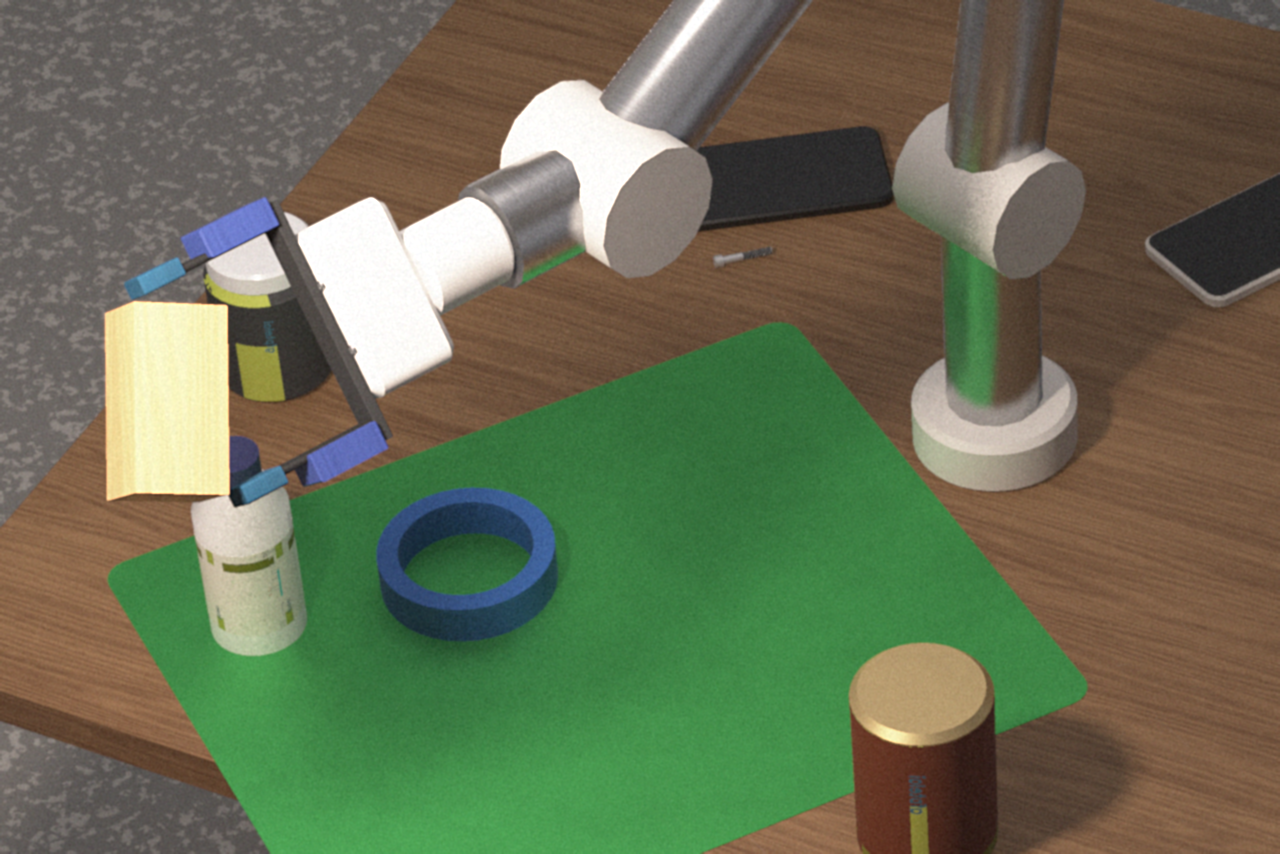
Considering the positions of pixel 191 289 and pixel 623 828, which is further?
pixel 191 289

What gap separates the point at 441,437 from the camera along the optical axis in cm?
281.1

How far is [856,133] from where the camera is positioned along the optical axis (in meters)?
2.984

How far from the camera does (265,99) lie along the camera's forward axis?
4077mm

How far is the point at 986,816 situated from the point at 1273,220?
543 mm

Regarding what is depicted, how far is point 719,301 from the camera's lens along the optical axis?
2886mm

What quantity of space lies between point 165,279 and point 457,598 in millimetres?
444

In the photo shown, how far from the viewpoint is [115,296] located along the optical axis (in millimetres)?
3895

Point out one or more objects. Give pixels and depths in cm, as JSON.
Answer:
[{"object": "bottle", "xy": [250, 563], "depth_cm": 263.8}, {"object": "block", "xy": [167, 402], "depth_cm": 226.1}]

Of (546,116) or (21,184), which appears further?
(21,184)

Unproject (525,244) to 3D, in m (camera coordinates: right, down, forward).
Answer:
(-0.055, -0.088, 2.341)

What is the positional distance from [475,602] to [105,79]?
1540 millimetres

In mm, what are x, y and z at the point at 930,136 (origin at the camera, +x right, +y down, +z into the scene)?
(158, -158, 2643)

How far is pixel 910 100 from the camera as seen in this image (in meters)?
3.019

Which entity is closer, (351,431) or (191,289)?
(351,431)

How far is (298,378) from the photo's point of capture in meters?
2.829

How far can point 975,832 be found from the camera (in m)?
2.504

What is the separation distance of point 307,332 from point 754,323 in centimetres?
26.6
